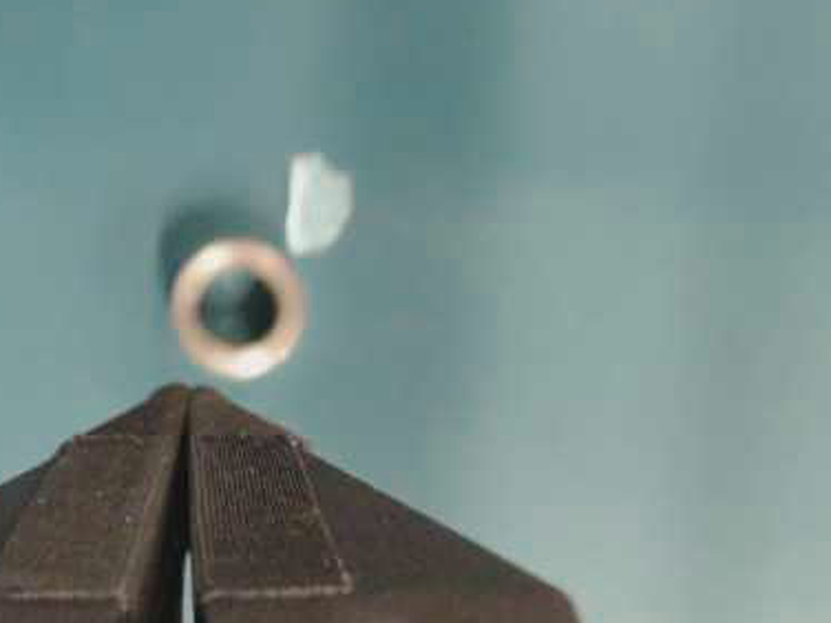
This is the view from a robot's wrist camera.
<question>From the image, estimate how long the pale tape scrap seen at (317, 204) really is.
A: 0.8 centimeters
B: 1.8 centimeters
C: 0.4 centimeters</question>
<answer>B</answer>
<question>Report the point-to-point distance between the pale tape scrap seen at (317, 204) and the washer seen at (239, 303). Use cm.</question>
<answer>2.3 centimeters</answer>
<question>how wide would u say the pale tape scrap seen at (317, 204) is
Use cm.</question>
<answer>1.3 centimeters</answer>
